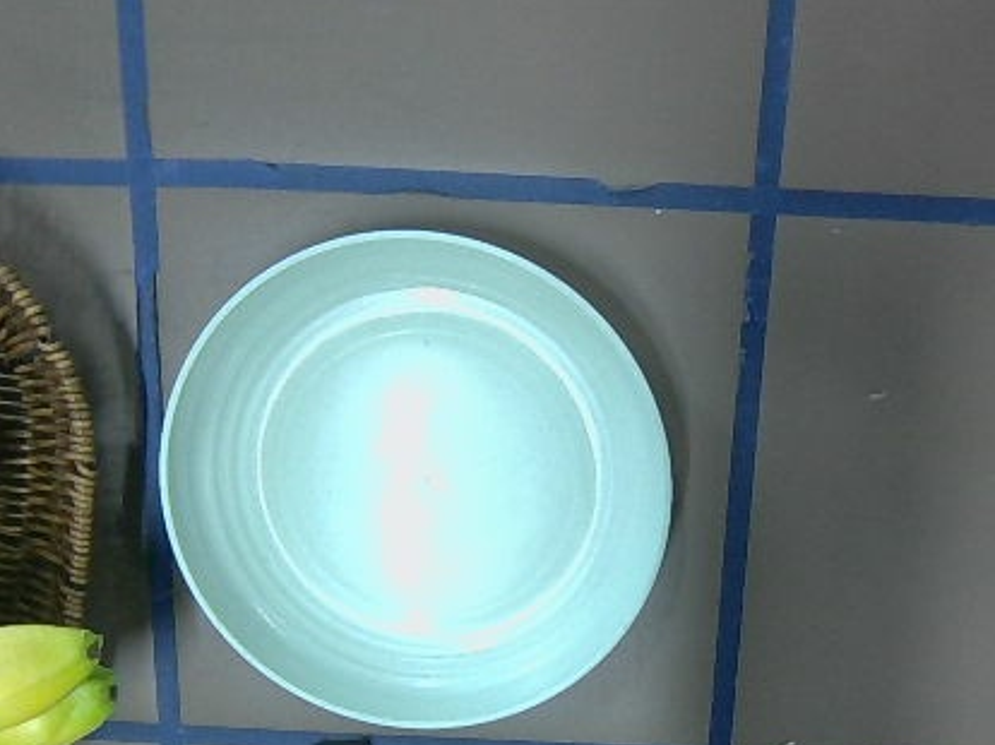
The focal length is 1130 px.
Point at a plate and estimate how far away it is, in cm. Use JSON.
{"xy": [416, 465], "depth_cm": 44.9}
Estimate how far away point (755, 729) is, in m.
0.485
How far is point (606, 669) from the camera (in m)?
0.479
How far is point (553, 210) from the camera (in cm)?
43.0
